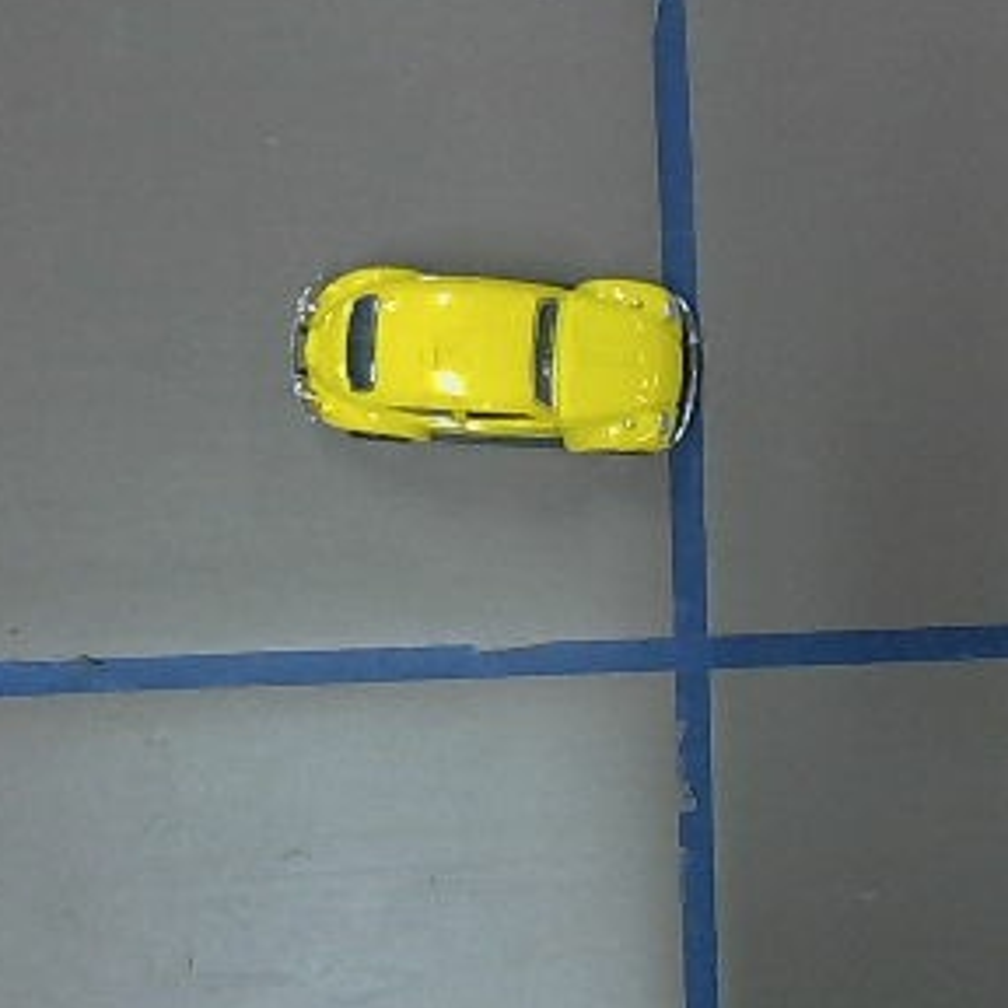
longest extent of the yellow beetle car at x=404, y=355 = 11.4 centimeters.
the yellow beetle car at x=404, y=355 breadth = 4.2 centimeters.
